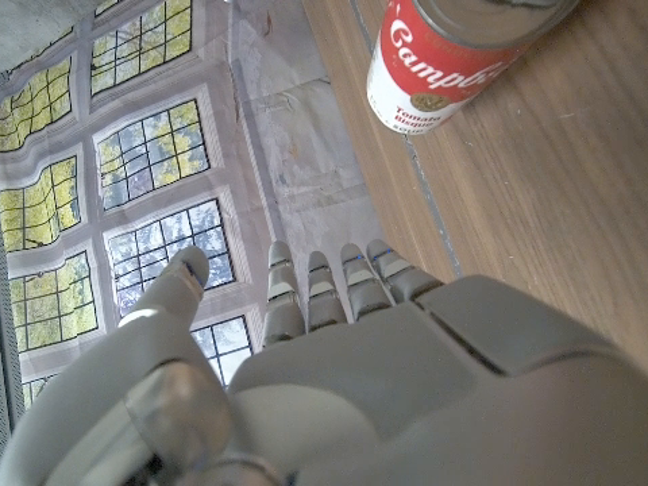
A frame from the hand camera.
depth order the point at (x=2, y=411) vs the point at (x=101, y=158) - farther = The point at (x=2, y=411)
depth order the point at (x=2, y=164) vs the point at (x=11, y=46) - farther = The point at (x=11, y=46)
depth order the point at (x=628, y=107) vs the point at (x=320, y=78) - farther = The point at (x=320, y=78)
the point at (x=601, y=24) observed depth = 5.4in
